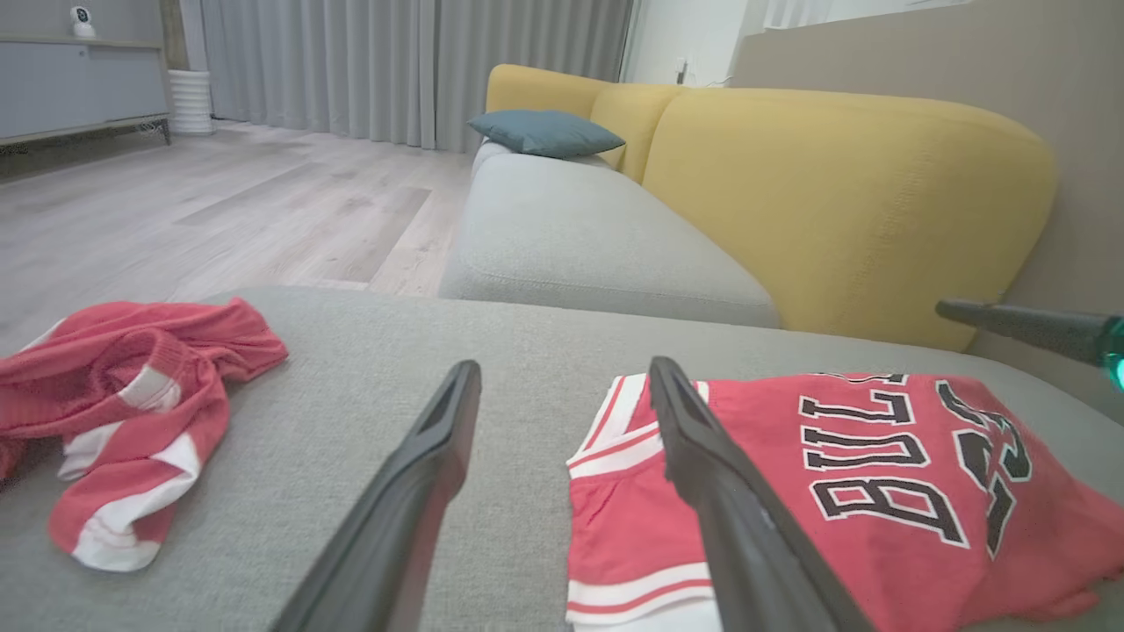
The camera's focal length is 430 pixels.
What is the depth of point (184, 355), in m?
0.227
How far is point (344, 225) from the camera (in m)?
1.625
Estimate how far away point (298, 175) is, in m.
2.118
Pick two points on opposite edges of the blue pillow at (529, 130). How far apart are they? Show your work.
True size ≈ 65.3 cm
Edge pixels: (469, 124), (623, 141)
Size in pixels = sqrt((623 - 469)^2 + (141 - 124)^2) = 155 px
